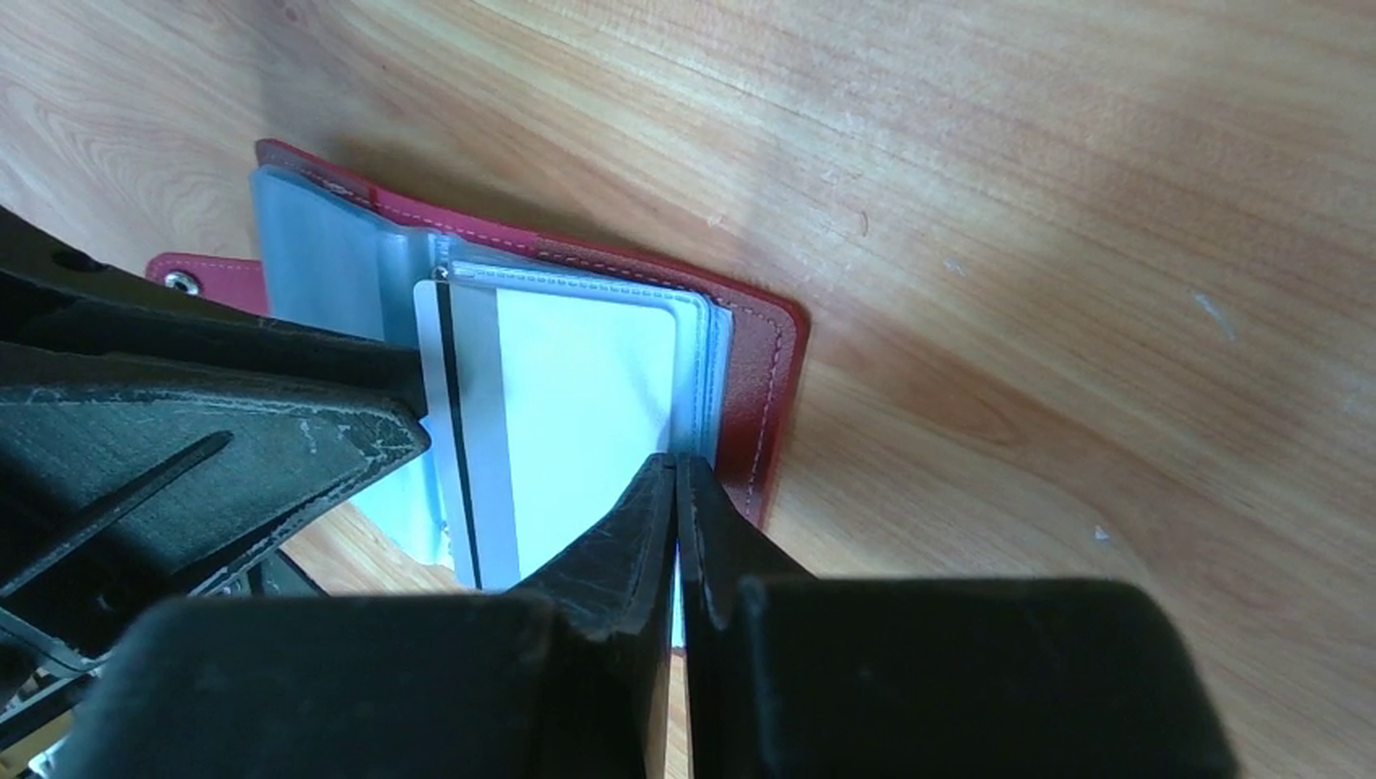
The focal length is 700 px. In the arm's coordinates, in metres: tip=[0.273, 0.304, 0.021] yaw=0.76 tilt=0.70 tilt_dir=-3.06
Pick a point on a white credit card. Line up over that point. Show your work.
White credit card: at (583, 406)
Spot straight below the gripper: (681, 447)
Error right in the image ≈ -0.013 m
Error up in the image ≈ 0.014 m
Image right, in the arm's axes = (cos(yaw), sin(yaw)) = (cos(0.76), sin(0.76)) = (0.725, 0.689)
Image up, in the arm's axes = (-sin(yaw), cos(yaw)) = (-0.689, 0.725)
Move = error right × image right + error up × image up = -0.013 × (0.725, 0.689) + 0.014 × (-0.689, 0.725) = (-0.019, 0.001) m
New position = tip + move = (0.273, 0.304) + (-0.019, 0.001) = (0.254, 0.305) m
Distance to move = √((-0.019)² + 0.001²) = 0.019 m
Already lined up (within 0.02 m)? 0.019 < 0.02, so yes
